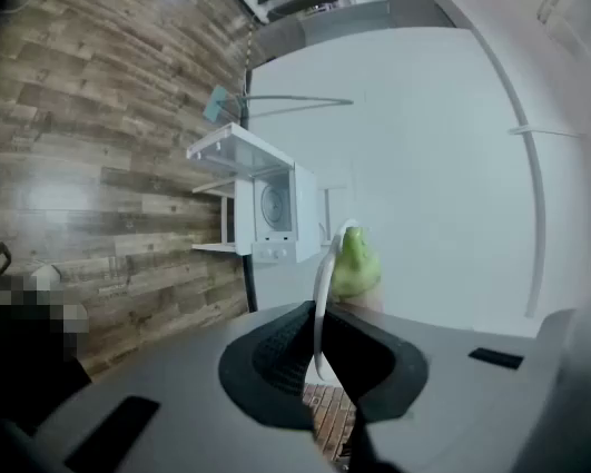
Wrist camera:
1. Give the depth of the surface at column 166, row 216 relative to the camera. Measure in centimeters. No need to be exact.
It's about 80 cm away.
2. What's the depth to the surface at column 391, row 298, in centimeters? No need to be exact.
88 cm or so.
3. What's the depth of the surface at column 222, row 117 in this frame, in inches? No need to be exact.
That's 42 in.
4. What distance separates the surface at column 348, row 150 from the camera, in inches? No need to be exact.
35 in or so.
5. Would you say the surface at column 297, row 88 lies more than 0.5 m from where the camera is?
yep
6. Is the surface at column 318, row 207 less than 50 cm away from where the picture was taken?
nope
